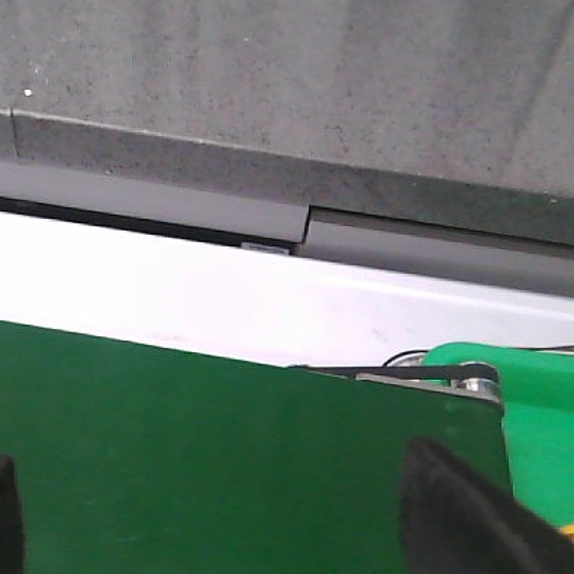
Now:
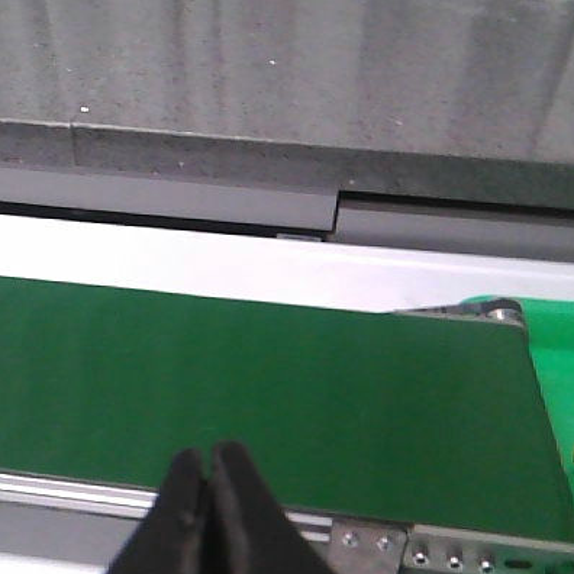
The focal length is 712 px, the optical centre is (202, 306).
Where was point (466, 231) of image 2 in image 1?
[444, 252]
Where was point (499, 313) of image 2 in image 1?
[473, 383]
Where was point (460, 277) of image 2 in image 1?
[437, 309]
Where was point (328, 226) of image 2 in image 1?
[297, 238]
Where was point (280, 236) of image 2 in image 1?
[245, 246]
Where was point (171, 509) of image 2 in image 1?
on the gripper
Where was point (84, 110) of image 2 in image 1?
[28, 94]
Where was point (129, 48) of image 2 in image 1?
[87, 11]
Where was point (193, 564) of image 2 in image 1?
on the gripper
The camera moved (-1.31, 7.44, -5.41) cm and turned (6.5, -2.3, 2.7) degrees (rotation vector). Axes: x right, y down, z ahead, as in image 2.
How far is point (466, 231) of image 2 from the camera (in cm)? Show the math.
Match in image 1: (444, 252)
Lens distortion: small
Without the rotation = (444, 252) rotated by (-6.5, 2.3, -2.7) degrees = (475, 321)
Shift in y = 321 - 231 = 90 px
Pixels from centre = 321 - 306 = 15 px
Depth = (focal length * move down - pixels from centre * move ahead) / shift = (712 * 7.44 - 15 * (-5.41)) / 90 = (5297.28 - (-81.15)) / 90 = 5378.43 / 90 = 59.8 cm
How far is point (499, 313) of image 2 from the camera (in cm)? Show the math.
Match in image 1: (473, 383)
Lens distortion: small
Without the rotation = (473, 383) rotated by (-6.5, 2.3, -2.7) degrees = (517, 454)
Shift in y = 454 - 313 = 141 px
Pixels from centre = 454 - 306 = 148 px
Depth = (focal length * move down - pixels from centre * move ahead) / shift = (712 * 7.44 - 148 * (-5.41)) / 141 = (5297.28 - (-800.68)) / 141 = 6097.96 / 141 = 43.2 cm
